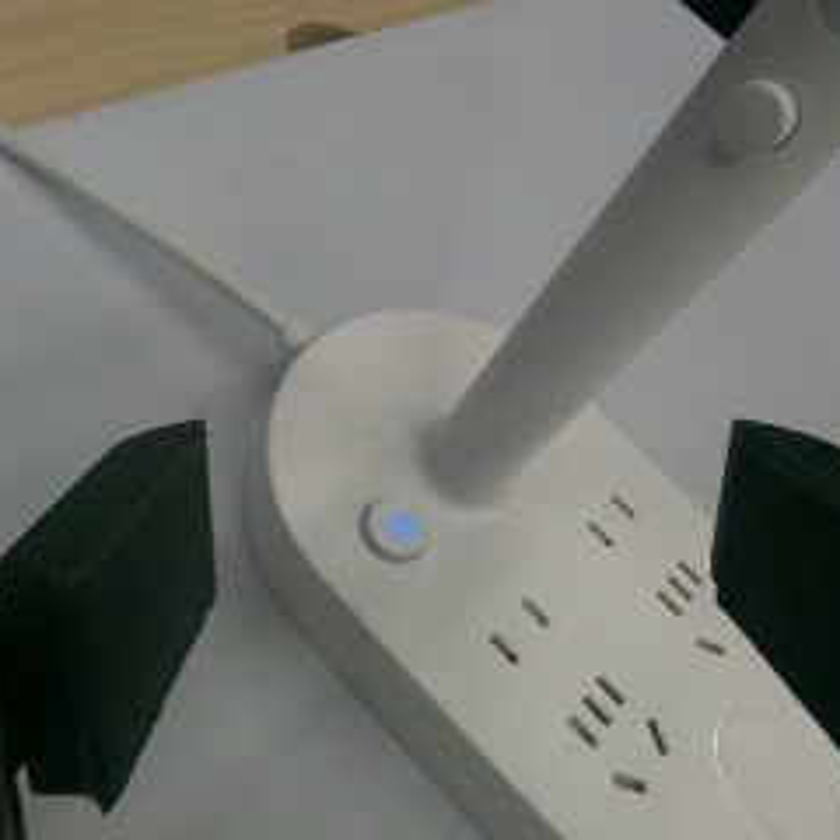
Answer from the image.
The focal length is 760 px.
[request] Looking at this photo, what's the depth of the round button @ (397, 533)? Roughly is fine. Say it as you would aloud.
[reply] seventeen centimetres
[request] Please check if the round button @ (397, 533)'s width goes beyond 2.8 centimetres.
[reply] no
